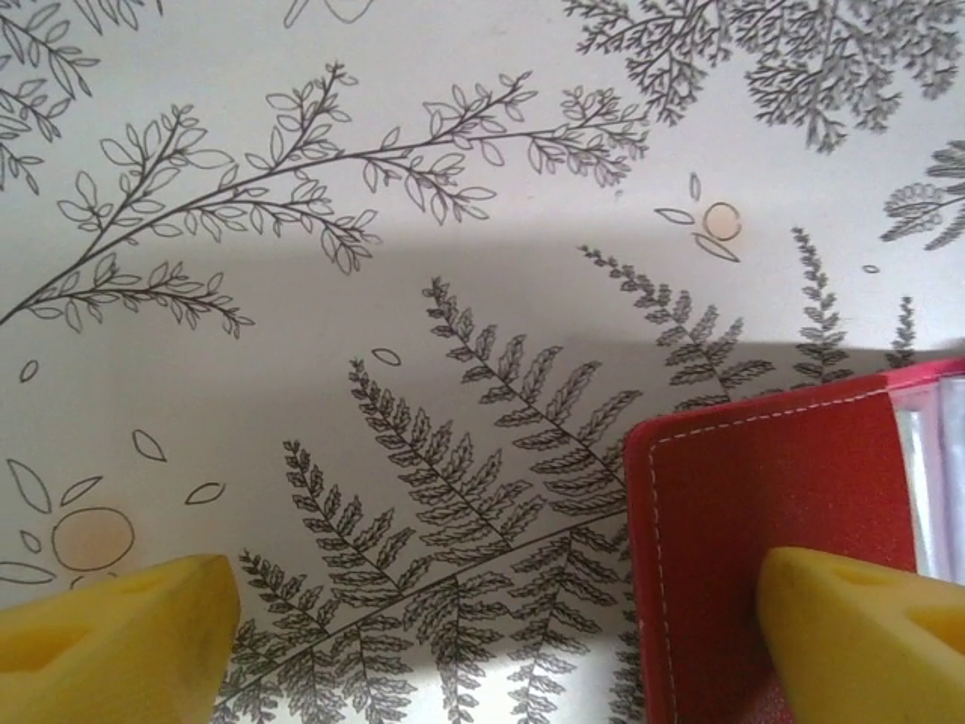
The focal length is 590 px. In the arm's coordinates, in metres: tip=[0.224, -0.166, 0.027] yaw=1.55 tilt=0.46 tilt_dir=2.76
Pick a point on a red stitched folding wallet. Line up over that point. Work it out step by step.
Red stitched folding wallet: pixel (735, 481)
Going straight down, the gripper lands at: (484, 547)
Offset right in the image ≈ 0.042 m
Offset up in the image ≈ 0.013 m
Image right, in the arm's axes = (cos(yaw), sin(yaw)) = (cos(1.55), sin(1.55)) = (0.021, 1.000)
Image up, in the arm's axes = (-sin(yaw), cos(yaw)) = (-1.000, 0.021)
Move = offset right × image right + offset up × image up = 0.042 × (0.021, 1.000) + 0.013 × (-1.000, 0.021) = (-0.012, 0.042) m
Goal = tip + move = (0.224, -0.166) + (-0.012, 0.042) = (0.212, -0.124) m
Distance to move = √((-0.012)² + 0.042²) = 0.044 m
Already lined up (within 0.02 m)? 0.044 ≥ 0.02, so no
